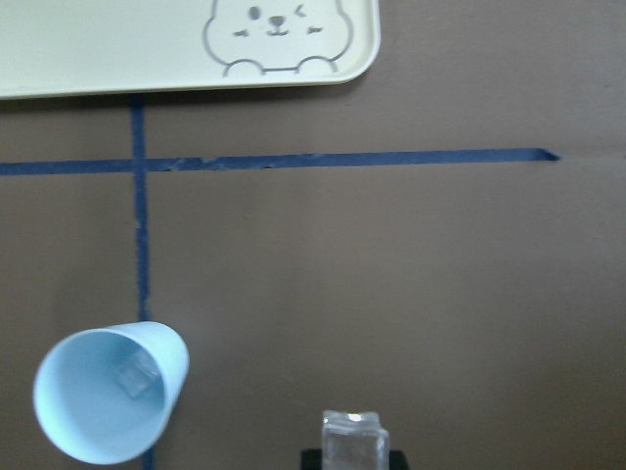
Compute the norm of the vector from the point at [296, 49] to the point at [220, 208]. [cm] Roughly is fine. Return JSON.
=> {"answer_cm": 13}
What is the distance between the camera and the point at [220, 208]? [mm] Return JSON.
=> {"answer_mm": 343}
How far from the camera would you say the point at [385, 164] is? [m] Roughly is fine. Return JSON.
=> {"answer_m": 0.34}
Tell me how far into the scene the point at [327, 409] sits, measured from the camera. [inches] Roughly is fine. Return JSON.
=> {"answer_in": 13}
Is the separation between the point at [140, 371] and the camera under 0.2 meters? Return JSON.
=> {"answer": false}
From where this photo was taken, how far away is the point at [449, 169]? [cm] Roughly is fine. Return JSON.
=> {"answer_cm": 34}
